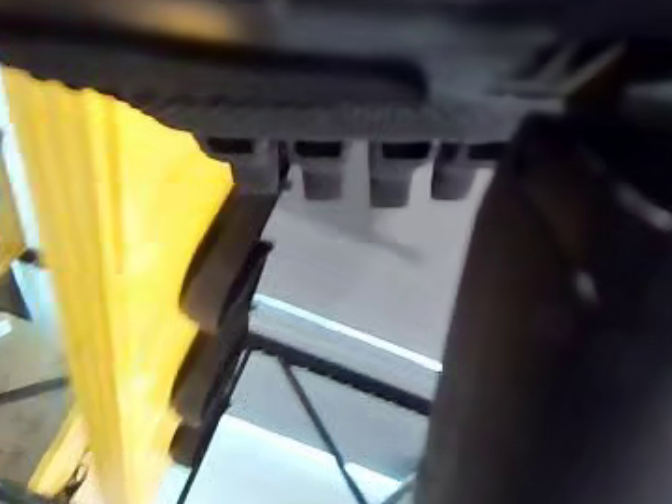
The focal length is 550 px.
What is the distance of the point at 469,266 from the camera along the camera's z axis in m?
0.061

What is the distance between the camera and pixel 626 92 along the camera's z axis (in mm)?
48

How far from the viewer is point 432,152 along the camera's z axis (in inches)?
4.04

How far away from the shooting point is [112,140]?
268 millimetres

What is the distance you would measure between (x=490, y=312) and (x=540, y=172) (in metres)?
0.015

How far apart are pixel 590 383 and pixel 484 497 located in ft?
0.062

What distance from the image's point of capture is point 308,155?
0.354 feet

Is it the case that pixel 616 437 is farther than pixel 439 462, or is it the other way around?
pixel 439 462

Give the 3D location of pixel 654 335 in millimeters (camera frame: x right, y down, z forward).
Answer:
(24, 6, 41)

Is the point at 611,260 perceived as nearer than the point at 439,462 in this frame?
Yes

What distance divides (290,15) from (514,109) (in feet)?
0.093

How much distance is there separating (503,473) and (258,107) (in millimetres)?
53

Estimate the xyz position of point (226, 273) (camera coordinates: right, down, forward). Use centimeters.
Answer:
(-10.5, 2.2, 54.9)

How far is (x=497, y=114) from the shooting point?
6.8cm

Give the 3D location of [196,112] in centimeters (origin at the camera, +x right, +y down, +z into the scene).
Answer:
(-1.9, -1.9, 7.8)

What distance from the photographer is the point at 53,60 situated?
0.061 m

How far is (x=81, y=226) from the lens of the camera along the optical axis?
31.3cm

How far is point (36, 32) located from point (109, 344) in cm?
41.9

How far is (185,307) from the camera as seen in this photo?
587mm
